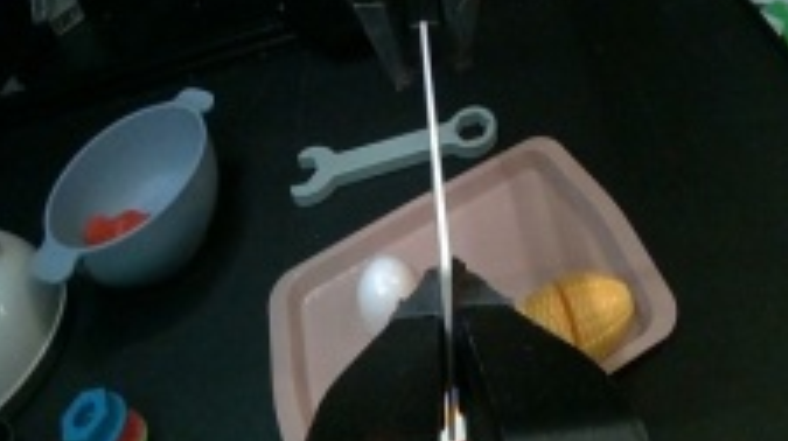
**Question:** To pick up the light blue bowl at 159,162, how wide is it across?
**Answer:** 122 mm.

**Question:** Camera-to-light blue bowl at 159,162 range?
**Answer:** 451 mm.

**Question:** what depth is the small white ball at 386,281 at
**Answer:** 336 mm.

